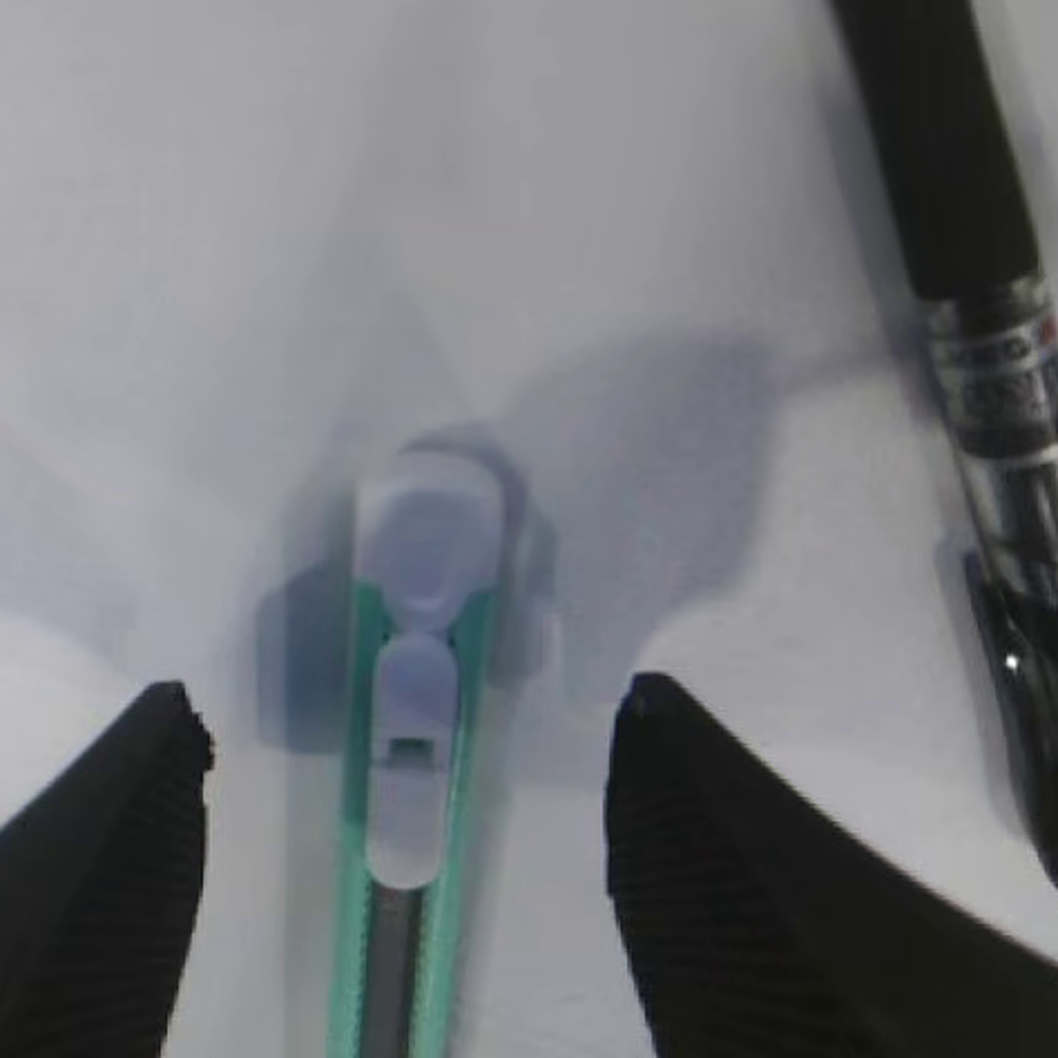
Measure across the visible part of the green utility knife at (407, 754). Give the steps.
Actual span ≈ 1.5 cm
Endpoints: (346, 752), (470, 758)
Span in pixels = √((470 − 346)² + (758 − 752)²) = 124 px
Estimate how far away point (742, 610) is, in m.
0.129
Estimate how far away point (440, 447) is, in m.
0.122
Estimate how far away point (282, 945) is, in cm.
14.6
